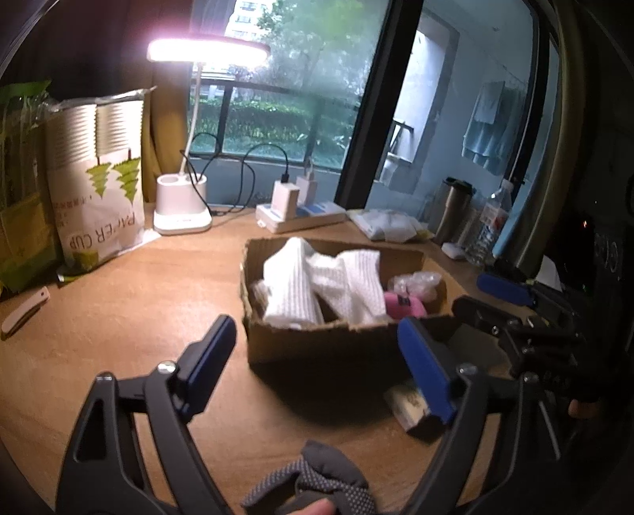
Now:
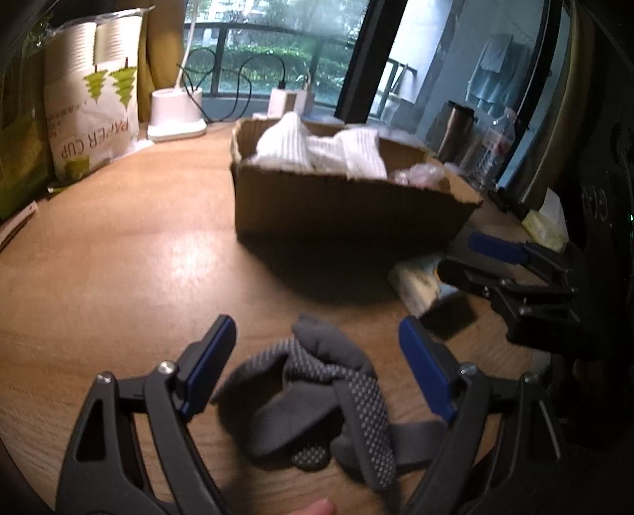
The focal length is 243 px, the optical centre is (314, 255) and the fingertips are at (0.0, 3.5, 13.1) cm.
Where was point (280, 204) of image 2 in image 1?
[288, 346]
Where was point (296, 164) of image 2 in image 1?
[303, 322]
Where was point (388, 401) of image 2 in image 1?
[377, 497]
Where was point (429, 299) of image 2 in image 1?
[417, 418]
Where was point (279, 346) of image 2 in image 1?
[292, 466]
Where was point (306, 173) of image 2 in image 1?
[311, 329]
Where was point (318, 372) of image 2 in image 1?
[323, 485]
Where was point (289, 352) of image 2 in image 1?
[300, 471]
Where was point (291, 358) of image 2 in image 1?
[302, 475]
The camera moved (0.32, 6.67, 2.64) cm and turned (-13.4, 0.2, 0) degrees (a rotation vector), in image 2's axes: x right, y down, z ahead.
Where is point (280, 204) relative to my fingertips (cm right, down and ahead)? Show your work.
Match in image 1: (288, 346)
Lens distortion: too large to triangulate
Estimated depth ≈ 17.4 cm
Right of the camera ≈ -2.5 cm
Down from the camera ≈ -3.8 cm
Offset = (right, down, depth) − fingertips = (-2.5, -3.8, 17.4) − (0.0, 3.5, 13.1) = (-2.5, -7.3, 4.3) cm
Would the fingertips close on that exact spot? no
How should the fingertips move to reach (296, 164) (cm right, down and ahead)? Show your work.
Match in image 1: (303, 322)
Lens distortion: small
Without the rotation = (303, 322) rotated by (13.4, -0.2, 0) degrees = (303, 264)
Shift in y = 264 − 164 = 100 px
Pixels from centre = 264 − 255 = 9 px
Depth = (focal length × move down − pixels from centre × move ahead) ÷ shift = (243 × 6.67 − 9 × 2.64) ÷ 100 = (1620.81 − 23.76) ÷ 100 = 1597.05 ÷ 100 = 16.0 cm
Right of the camera ≈ -1.3 cm
Down from the camera ≈ -6.3 cm
Offset = (right, down, depth) − fingertips = (-1.3, -6.3, 16.0) − (0.0, 3.5, 13.1) = (-1.3, -9.8, 2.9) cm
Would the fingertips close on that exact spot? no
